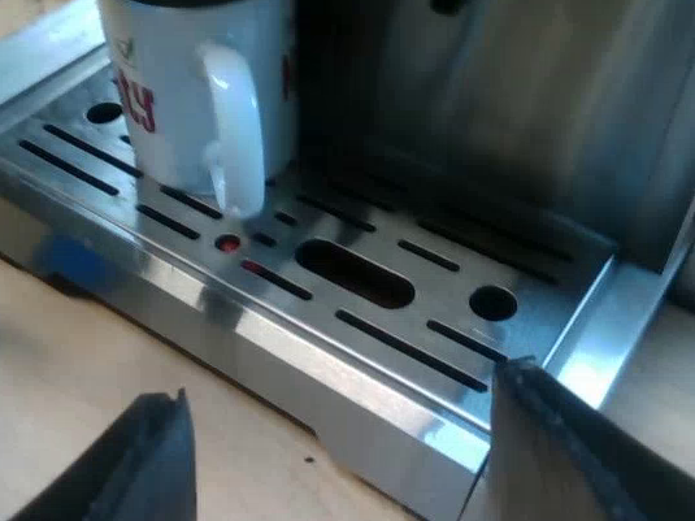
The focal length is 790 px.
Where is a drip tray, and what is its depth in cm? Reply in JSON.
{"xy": [366, 313], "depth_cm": 31.4}
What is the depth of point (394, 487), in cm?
30.2
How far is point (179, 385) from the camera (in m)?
0.359
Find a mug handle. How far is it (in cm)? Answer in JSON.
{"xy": [234, 159], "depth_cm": 29.6}
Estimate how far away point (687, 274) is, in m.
0.381
